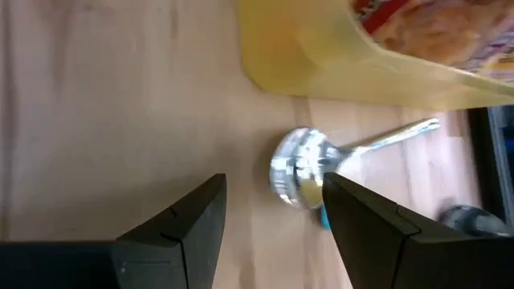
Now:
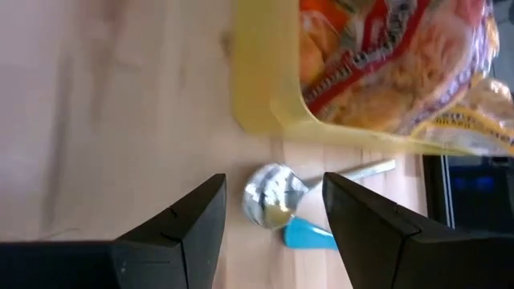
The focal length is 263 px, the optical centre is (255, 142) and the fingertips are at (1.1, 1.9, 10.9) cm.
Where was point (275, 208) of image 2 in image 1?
[310, 182]
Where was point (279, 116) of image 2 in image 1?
[312, 53]
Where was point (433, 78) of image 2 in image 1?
out of view
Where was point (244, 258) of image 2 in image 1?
[277, 245]
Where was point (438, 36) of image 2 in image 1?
out of view
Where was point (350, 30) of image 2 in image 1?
out of view
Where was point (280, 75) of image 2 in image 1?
out of view
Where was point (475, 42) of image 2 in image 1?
out of view
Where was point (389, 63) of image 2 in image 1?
out of view
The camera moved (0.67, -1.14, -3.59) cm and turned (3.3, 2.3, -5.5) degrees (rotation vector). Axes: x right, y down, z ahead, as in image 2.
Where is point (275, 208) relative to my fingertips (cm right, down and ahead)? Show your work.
In image 1: (310, 182)
Lens distortion: small
Corrected for the turn = (310, 182) rotated by (-3.3, -2.3, 5.5) degrees = (295, 202)
Disparity in x = 295 - 275 = 20 px
Pixels from centre = 295 - 255 = 40 px
Depth = (focal length · move right - pixels from centre · move ahead) / disparity = (263 · 0.67 - 40 · (-3.59)) / 20 = (176.21 - (-143.6)) / 20 = 319.81 / 20 = 16.0 cm
Right of the camera = (x - centre x) · depth / focal length = (275 - 255) · 16.0 / 263 = 1.2 cm
Down from the camera = (y - centre y) · depth / focal length = (208 - 142) · 16.0 / 263 = 4.0 cm
Offset = (right, down, depth) - fingertips = (1.2, 4.0, 16.0) - (1.1, 1.9, 10.9) = (0.1, 2.1, 5.1) cm
Between the fingers? no
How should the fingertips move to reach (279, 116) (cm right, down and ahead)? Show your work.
In image 1: (312, 53)
Lens distortion: small
Corrected for the turn = (312, 53) rotated by (-3.3, -2.3, 5.5) degrees = (308, 75)
Disparity in y = 75 - 116 = -41 px
Pixels from centre = 75 - 142 = -67 px
Depth = (focal length · move down - pixels from centre · move ahead) / disparity = (263 · (-1.14) - (-67) · (-3.59)) / (-41) = (-299.82 - 240.53) / (-41) = -540.35 / (-41) = 13.2 cm
Right of the camera = (x - centre x) · depth / focal length = (279 - 255) · 13.2 / 263 = 1.2 cm
Down from the camera = (y - centre y) · depth / focal length = (116 - 142) · 13.2 / 263 = -1.3 cm
Offset = (right, down, depth) - fingertips = (1.2, -1.3, 13.2) - (1.1, 1.9, 10.9) = (0.1, -3.2, 2.3) cm
Between the fingers? no
